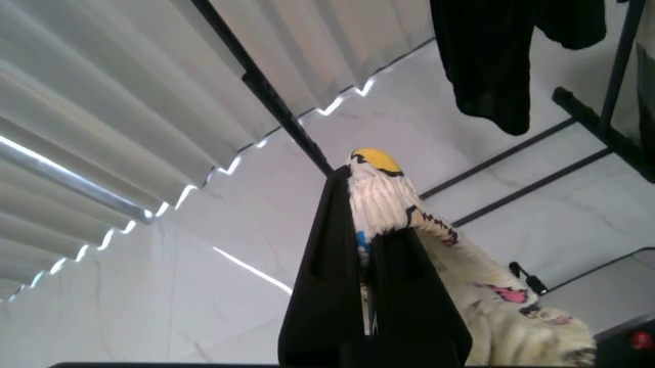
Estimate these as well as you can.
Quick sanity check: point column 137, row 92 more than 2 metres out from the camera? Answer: No
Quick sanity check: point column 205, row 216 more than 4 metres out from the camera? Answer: No
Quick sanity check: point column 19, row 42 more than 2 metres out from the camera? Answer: No
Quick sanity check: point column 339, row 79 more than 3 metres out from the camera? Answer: No
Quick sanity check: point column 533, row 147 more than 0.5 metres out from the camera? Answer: Yes
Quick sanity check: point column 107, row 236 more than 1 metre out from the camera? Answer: Yes
